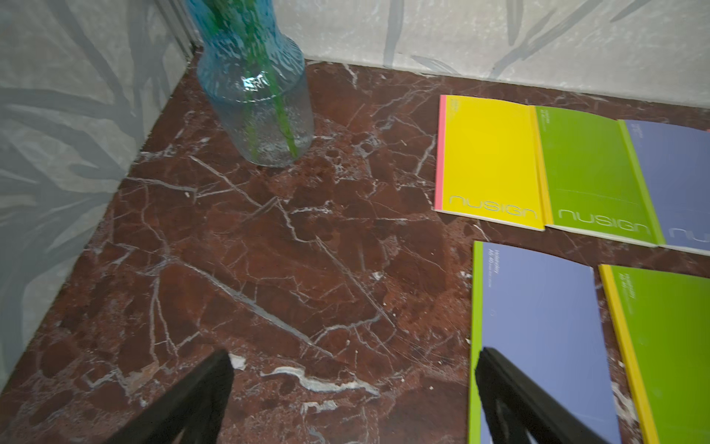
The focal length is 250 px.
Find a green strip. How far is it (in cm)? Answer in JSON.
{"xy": [634, 165], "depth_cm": 37.9}
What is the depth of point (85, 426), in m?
0.24
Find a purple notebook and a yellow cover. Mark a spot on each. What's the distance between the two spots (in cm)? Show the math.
Purple notebook: pixel (541, 322), depth ≈ 29.1 cm
Yellow cover: pixel (486, 150), depth ≈ 38.3 cm
Difference across the image ≈ 21.4 cm
Depth difference = 38.3 - 29.1 = 9.2 cm
Distance = √(difference across the image² + depth difference²) = √(21.4² + 9.2²) = 23.3 cm
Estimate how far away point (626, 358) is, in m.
0.28
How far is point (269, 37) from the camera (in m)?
0.25
